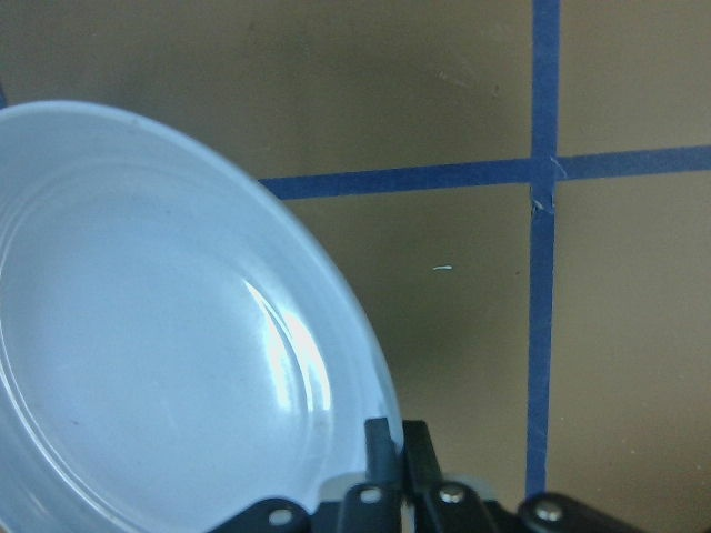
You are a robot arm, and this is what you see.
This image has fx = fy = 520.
Prompt: What is the distance between the surface at (396,498) and the surface at (249,127), measured point to point (cm)?
Response: approx. 16.4cm

Prompt: Estimate the camera's range to the surface at (437,212). [cm]
Response: approx. 22.4cm

Prompt: Quick one: the surface at (249,127) nearer the lens than the surface at (676,503)? Return a boolean.
Response: true

Prompt: What's the depth of the surface at (689,28) in this frame (cm)?
Response: approx. 18.8cm

Prompt: How far is the surface at (506,293) from where the picture was taken (cm)?
Response: approx. 23.2cm

Prompt: Give me the range from the camera to the surface at (639,338). [cm]
Response: approx. 23.2cm

Prompt: How far into the scene is the surface at (396,498), counting from the camera (cm)?
Response: approx. 11.4cm

